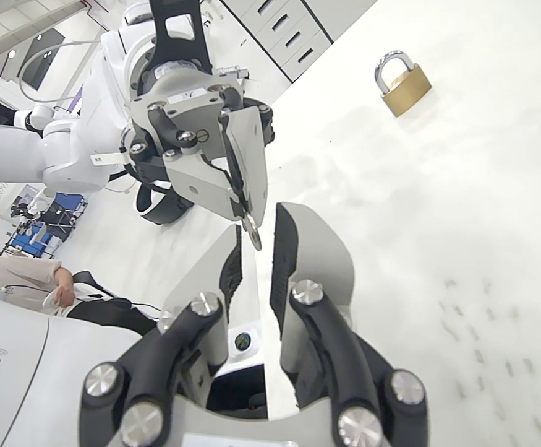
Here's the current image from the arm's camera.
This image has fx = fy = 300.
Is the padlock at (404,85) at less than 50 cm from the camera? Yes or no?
yes
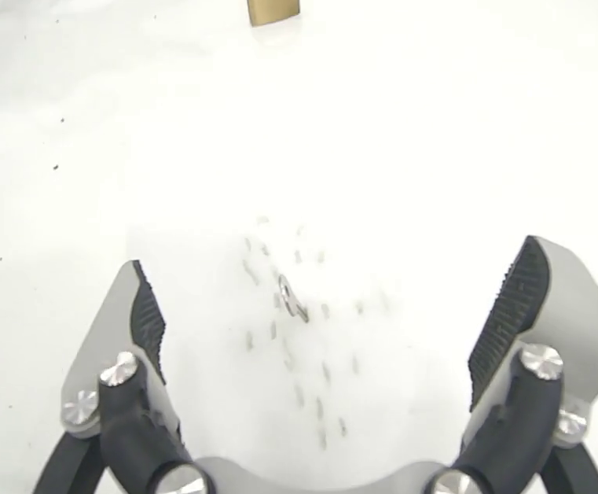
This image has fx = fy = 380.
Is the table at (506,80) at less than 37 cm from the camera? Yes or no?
yes
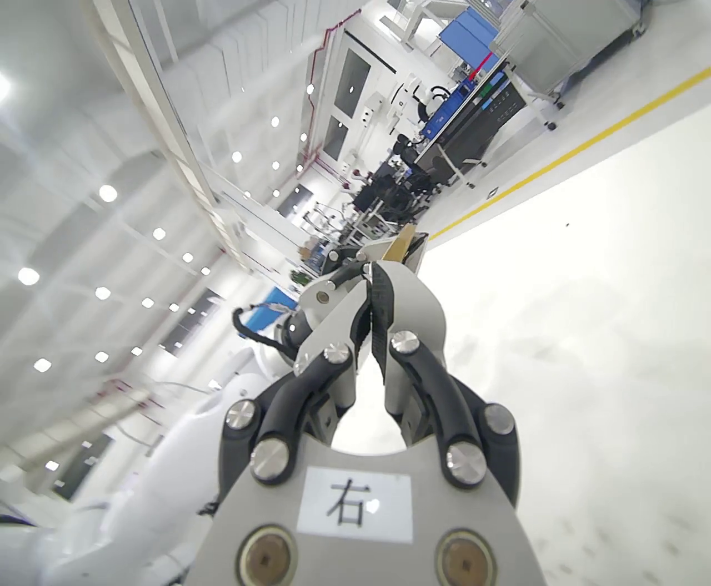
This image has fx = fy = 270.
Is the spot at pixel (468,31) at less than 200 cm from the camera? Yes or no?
no
